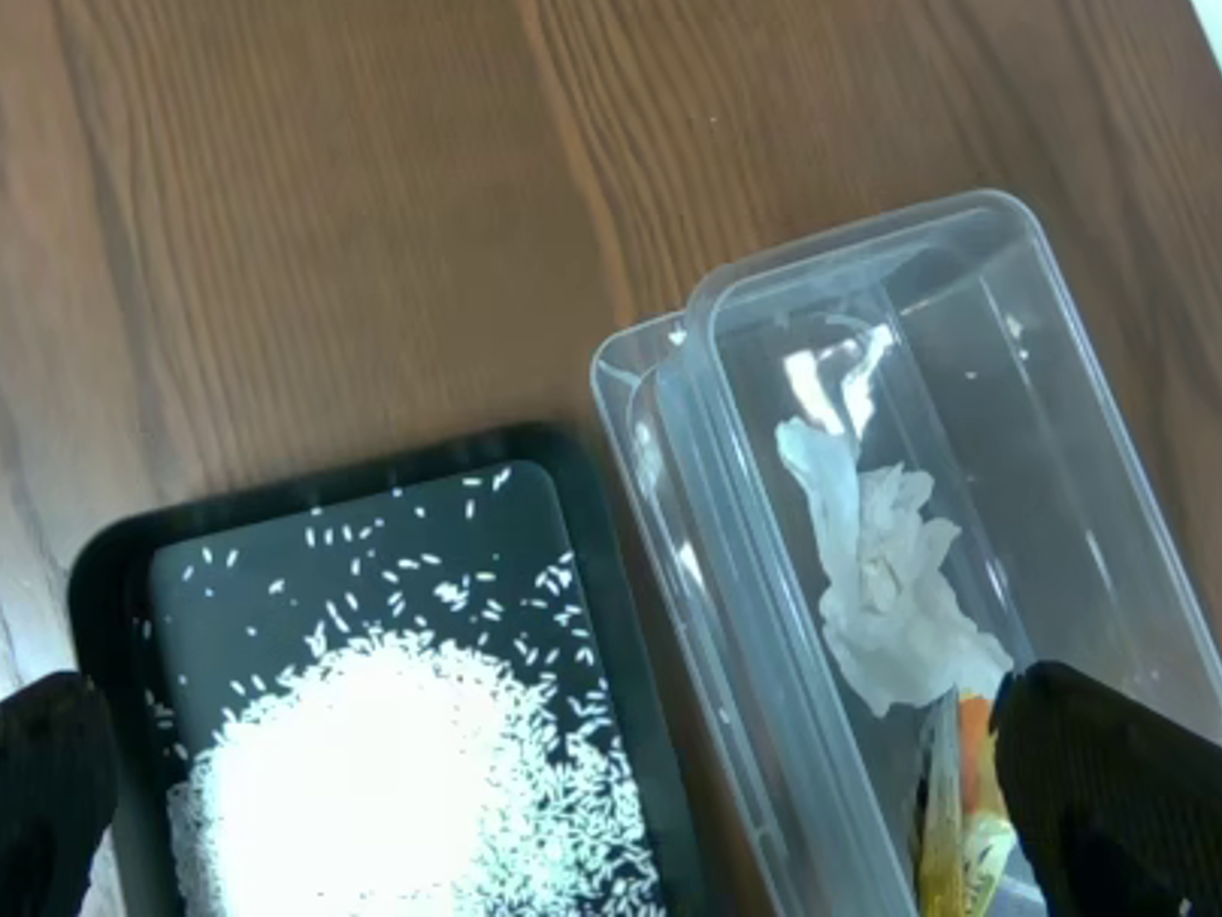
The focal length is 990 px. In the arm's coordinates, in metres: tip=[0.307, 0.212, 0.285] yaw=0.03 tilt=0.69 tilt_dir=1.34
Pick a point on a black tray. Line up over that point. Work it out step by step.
Black tray: at (122, 597)
Going straight down, the gripper lands at: (386, 614)
Gap right in the image ≈ -0.098 m
Gap up in the image ≈ 0.005 m
Image right, in the arm's axes = (cos(yaw), sin(yaw)) = (cos(0.03), sin(0.03)) = (1.000, 0.030)
Image up, in the arm's axes = (-sin(yaw), cos(yaw)) = (-0.030, 1.000)
Move = gap right * image right + gap up * image up = -0.098 * (1.000, 0.030) + 0.005 * (-0.030, 1.000) = (-0.098, 0.002) m
Goal = tip + move = (0.307, 0.212) + (-0.098, 0.002) = (0.209, 0.214) m
Length of the move = sqrt((-0.098)^2 + 0.002^2) = 0.098 m
Lined up before the move (within 0.02 m)? 0.098 >= 0.02, so no
